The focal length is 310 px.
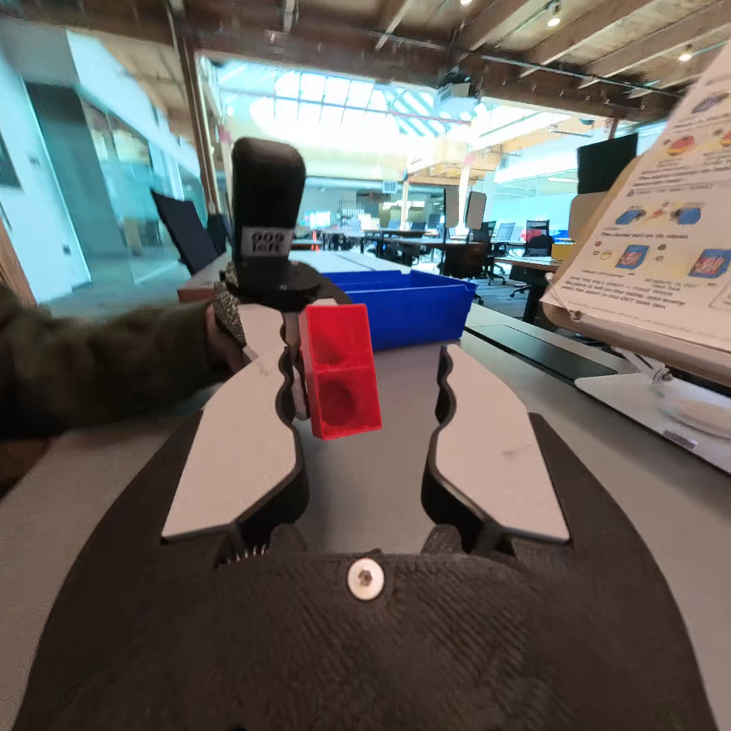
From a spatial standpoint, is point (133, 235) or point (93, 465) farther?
point (133, 235)

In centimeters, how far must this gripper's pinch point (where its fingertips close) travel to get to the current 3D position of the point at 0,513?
28.3

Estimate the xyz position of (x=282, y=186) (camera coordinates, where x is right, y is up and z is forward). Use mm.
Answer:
(-55, 117, 201)

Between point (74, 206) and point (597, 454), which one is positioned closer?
point (597, 454)

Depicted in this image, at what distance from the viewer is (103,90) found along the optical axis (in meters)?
4.05

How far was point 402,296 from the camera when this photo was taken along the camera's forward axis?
477 millimetres

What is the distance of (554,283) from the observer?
389 millimetres

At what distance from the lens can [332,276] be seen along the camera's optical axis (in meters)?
0.63

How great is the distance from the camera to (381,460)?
0.27 m

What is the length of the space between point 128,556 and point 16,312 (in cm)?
36.7

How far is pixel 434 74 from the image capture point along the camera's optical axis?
181.20 inches

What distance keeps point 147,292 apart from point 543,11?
6162 mm

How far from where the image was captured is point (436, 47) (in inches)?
160.12

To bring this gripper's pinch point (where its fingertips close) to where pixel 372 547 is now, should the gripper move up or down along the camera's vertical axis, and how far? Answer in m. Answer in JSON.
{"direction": "down", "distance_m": 0.125}

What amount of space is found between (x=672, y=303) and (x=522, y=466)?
330mm

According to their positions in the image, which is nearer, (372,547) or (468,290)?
(372,547)

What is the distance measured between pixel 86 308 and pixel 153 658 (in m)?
4.44

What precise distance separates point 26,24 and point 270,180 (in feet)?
19.76

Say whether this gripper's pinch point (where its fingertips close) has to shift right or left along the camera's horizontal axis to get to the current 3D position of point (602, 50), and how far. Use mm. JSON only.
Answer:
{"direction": "right", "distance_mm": 3583}

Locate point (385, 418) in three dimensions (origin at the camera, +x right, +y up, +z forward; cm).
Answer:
(2.2, -5.7, 33.4)

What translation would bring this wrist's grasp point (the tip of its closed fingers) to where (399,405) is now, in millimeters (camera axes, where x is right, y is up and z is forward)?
(39, -55, 214)

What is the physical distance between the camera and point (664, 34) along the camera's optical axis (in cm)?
414.6

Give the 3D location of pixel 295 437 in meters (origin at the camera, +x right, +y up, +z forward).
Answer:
(-0.018, -0.019, 0.081)

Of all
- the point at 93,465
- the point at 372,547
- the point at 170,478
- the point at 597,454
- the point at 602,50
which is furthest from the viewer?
the point at 602,50

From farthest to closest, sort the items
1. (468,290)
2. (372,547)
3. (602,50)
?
(602,50)
(468,290)
(372,547)

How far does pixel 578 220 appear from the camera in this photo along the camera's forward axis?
1.75 metres

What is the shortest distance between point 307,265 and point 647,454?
0.36m
